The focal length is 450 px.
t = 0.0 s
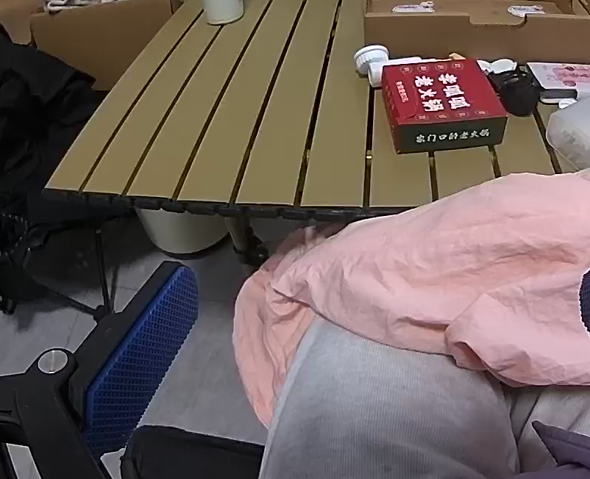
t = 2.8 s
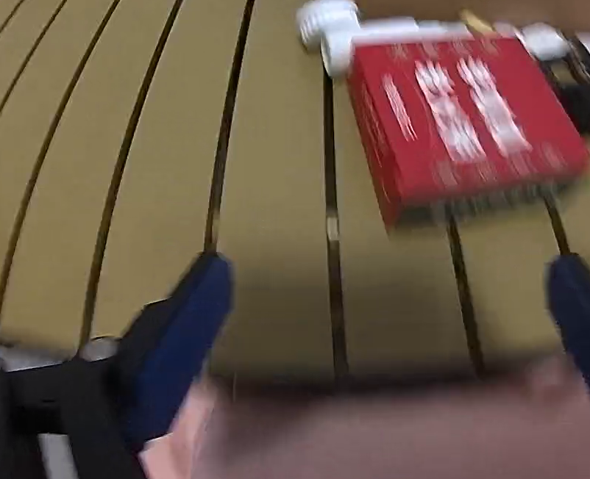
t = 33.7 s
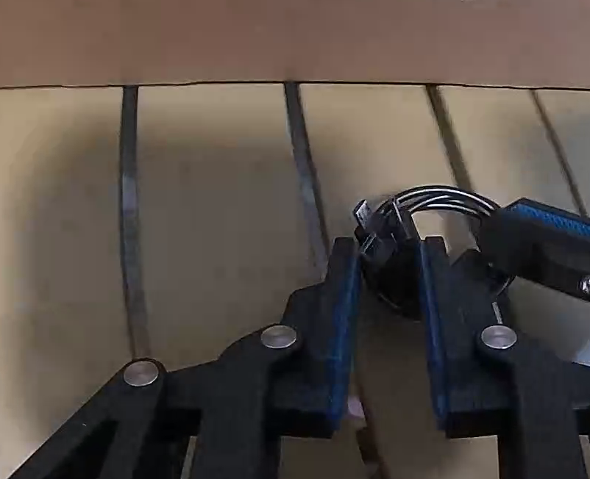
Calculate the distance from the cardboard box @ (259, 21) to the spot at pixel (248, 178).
The vector from the cardboard box @ (259, 21) to the spot at pixel (248, 178) has a length of 5.0 centimetres.
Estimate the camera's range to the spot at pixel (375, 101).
The camera is separated from the spot at pixel (375, 101) by 16.4 centimetres.
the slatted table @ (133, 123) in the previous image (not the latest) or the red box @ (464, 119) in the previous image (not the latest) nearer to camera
Comparing the slatted table @ (133, 123) in the previous image (not the latest) and the red box @ (464, 119) in the previous image (not the latest), the smaller distance from the camera belongs to the red box.
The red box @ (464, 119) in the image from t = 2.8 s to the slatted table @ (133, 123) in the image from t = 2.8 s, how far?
Measured in 3D, the distance from the red box @ (464, 119) in the image from t = 2.8 s to the slatted table @ (133, 123) in the image from t = 2.8 s is 19.0 centimetres.
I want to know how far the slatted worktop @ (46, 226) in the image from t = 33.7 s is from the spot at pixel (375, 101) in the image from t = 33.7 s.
The actual distance between the slatted worktop @ (46, 226) in the image from t = 33.7 s and the spot at pixel (375, 101) in the image from t = 33.7 s is close to 12.5 centimetres.
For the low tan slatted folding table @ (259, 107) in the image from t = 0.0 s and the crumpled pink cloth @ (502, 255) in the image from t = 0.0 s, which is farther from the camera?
Of the low tan slatted folding table @ (259, 107) in the image from t = 0.0 s and the crumpled pink cloth @ (502, 255) in the image from t = 0.0 s, the one with the larger depth is the low tan slatted folding table.
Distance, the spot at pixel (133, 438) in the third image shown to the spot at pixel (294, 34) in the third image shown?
distance from the spot at pixel (133, 438) in the third image shown to the spot at pixel (294, 34) in the third image shown is roughly 11.8 centimetres
